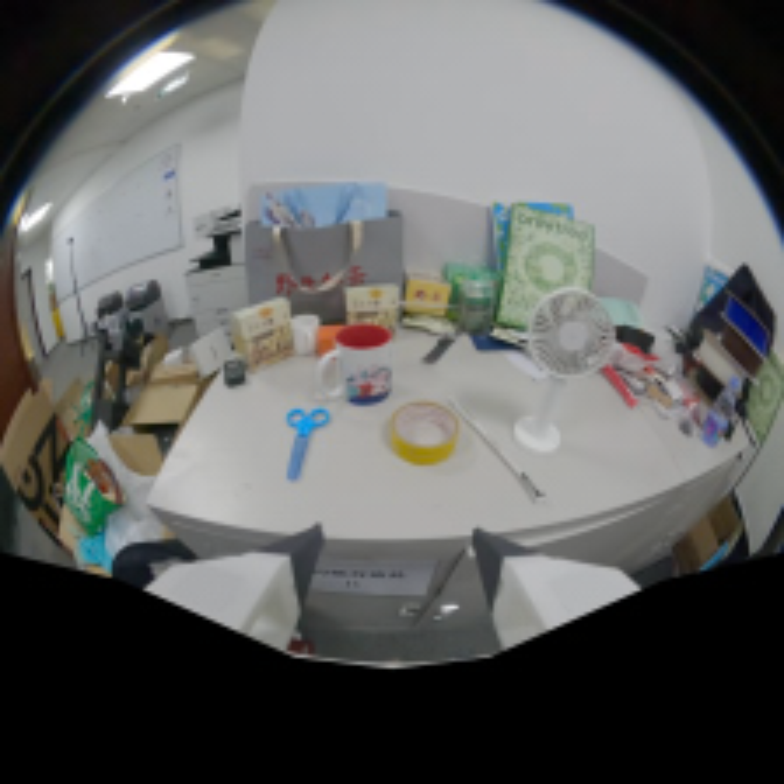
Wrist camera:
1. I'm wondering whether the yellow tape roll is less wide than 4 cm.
no
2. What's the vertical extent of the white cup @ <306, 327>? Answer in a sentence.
I'd say 5.7 cm.
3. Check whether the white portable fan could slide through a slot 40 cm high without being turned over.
yes
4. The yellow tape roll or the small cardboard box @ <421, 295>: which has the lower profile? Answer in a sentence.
It's the yellow tape roll.
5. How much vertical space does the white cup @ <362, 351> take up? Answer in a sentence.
It stands 8.9 cm high.
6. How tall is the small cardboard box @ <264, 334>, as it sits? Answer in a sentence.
I'd say 10.7 cm.
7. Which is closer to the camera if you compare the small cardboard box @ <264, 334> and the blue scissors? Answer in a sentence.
The blue scissors is the nearer one.
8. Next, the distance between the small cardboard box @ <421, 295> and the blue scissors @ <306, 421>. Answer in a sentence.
I get 38.5 cm.
